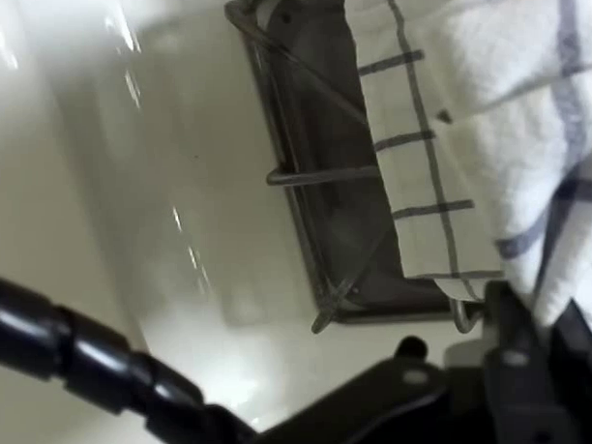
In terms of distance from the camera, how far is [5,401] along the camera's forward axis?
0.343 metres

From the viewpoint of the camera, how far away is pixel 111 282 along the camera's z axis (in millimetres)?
407

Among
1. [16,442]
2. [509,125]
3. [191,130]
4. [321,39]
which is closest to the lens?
[509,125]

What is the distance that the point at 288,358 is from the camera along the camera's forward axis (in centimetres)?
51.2

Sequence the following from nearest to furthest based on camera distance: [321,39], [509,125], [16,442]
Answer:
[509,125]
[16,442]
[321,39]

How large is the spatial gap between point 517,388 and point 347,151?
326 millimetres

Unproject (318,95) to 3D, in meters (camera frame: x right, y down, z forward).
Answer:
(0.014, -0.075, 0.427)

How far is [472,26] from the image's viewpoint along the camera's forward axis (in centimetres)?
14.0

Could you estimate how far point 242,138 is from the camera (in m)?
0.463

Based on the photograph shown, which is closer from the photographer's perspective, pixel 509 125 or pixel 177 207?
pixel 509 125

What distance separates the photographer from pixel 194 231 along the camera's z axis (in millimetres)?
486

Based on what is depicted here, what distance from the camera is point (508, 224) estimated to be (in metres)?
0.152

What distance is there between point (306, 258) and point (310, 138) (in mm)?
83

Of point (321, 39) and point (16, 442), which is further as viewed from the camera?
point (321, 39)

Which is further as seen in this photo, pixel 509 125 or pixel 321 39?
pixel 321 39

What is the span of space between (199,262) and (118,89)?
0.413 feet

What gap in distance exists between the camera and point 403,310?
0.458 meters

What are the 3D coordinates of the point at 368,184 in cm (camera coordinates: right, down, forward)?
(4.5, -2.3, 43.6)

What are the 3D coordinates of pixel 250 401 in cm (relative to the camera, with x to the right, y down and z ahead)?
(-3.2, 12.9, 51.1)

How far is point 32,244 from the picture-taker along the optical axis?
35.6 cm

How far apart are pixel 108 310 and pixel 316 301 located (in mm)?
141

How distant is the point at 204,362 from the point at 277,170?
0.454 feet

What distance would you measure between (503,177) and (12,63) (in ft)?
0.885
